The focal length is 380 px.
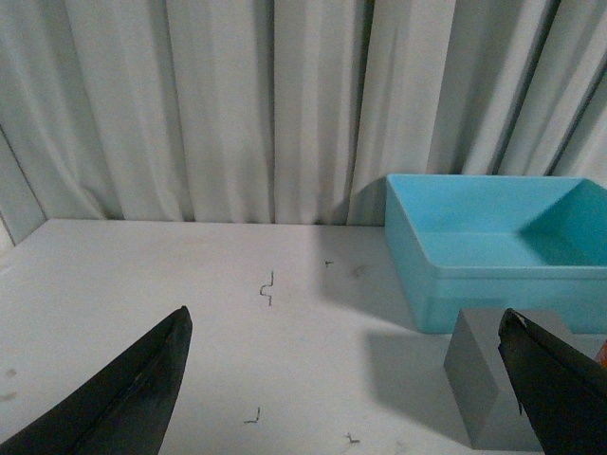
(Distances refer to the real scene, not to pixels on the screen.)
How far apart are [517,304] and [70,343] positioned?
49.2 centimetres

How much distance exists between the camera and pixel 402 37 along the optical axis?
457 millimetres

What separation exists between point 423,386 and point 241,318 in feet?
0.708

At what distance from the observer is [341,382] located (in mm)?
381

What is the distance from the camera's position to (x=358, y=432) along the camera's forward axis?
1.099 ft

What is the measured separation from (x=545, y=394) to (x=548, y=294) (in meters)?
0.372

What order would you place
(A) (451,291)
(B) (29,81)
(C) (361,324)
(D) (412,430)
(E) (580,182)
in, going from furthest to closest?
(E) (580,182), (B) (29,81), (C) (361,324), (A) (451,291), (D) (412,430)

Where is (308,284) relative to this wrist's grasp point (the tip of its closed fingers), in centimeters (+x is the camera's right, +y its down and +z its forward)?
(-0.2, 4.8, 40.9)

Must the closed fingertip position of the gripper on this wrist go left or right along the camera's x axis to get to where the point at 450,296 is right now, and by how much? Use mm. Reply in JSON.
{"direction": "right", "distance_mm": 145}

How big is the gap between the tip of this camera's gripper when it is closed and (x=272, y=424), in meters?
0.286

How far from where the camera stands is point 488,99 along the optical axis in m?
0.519

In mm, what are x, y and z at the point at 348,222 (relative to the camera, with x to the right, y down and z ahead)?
(76, -18, 633)

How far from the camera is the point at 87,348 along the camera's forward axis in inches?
16.29

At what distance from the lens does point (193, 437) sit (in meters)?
0.329

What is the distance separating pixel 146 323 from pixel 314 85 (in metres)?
0.365

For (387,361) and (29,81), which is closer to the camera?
(387,361)

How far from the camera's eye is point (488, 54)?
496 mm

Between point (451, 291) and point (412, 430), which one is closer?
point (412, 430)

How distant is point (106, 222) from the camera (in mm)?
646

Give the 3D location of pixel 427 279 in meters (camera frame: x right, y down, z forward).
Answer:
(0.130, 0.048, 0.395)

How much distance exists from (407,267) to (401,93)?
9.04 inches

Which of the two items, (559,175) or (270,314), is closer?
(270,314)

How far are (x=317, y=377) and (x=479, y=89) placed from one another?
438 millimetres

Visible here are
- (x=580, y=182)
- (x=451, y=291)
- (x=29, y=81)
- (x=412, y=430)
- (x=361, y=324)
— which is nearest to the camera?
(x=412, y=430)

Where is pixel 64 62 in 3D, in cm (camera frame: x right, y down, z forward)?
(-31.8, -22.8, 50.0)

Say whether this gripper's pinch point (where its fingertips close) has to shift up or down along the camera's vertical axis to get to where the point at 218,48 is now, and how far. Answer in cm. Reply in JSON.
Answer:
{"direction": "up", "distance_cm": 25.3}

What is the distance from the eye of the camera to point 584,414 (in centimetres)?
7.3
